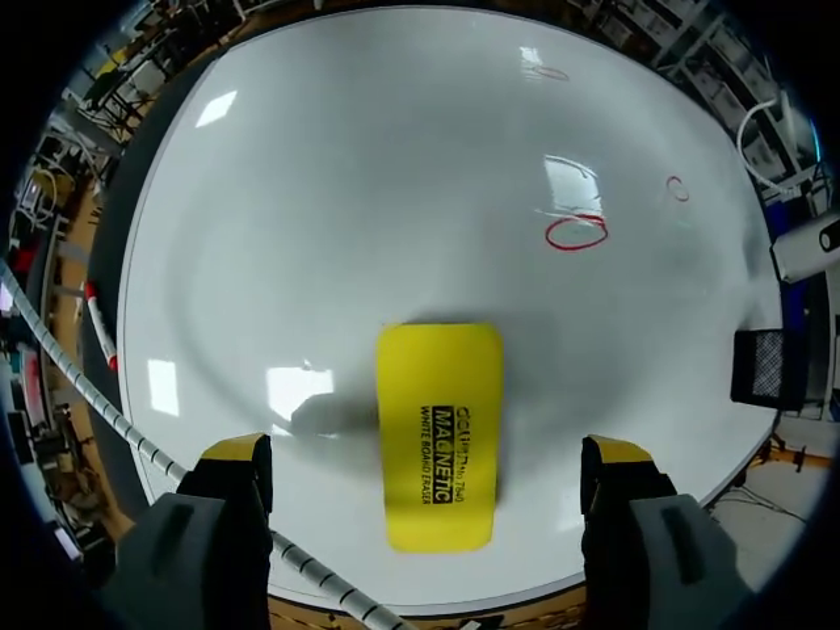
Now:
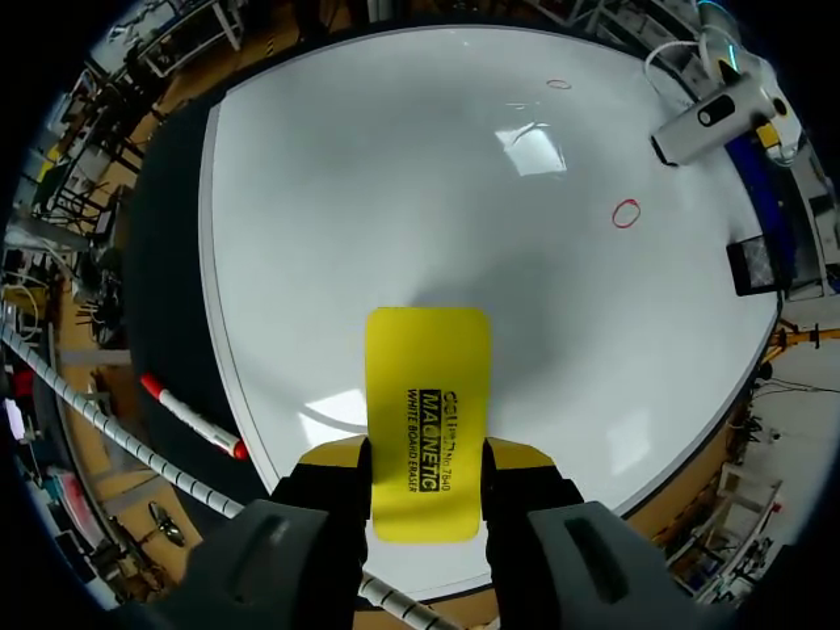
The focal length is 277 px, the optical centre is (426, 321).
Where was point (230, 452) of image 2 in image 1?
[108, 361]
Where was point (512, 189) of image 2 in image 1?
[392, 165]
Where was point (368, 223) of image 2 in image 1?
[234, 186]
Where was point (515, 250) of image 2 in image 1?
[354, 237]
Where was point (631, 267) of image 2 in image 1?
[554, 308]
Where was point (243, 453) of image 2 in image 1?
[115, 366]
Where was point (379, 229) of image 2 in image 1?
[239, 193]
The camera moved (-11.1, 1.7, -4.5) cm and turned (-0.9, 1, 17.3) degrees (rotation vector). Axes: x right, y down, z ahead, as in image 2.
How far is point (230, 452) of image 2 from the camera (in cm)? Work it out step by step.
Match in image 1: (108, 361)
Lens distortion: too large to triangulate
Depth by eye ~ 15.4 cm
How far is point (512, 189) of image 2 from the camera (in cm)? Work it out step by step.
Match in image 1: (392, 165)
Lens distortion: too large to triangulate
Depth by eye ~ 18.1 cm
